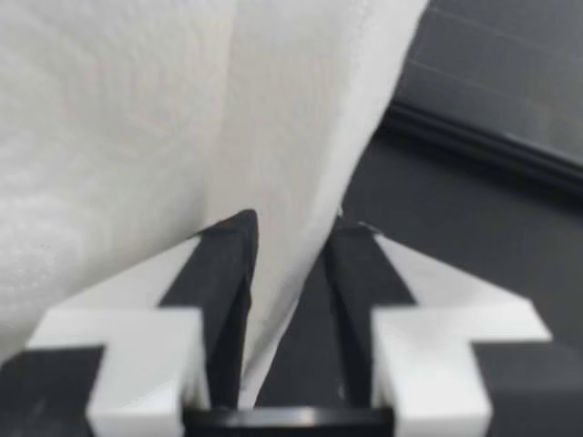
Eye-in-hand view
The z-distance from the camera to the spot at <579, 201> is 51 cm.
From the viewpoint of this photo, the spot at <495, 162> is 51 cm away.
The spot at <558, 243> and the spot at <495, 162> sit about 9 cm from each other.
Relative to the camera, the spot at <411, 164> sits at a depth of 49 cm.
Measured in 3D, the distance from the spot at <579, 201> to the spot at <550, 43> is 14 cm.
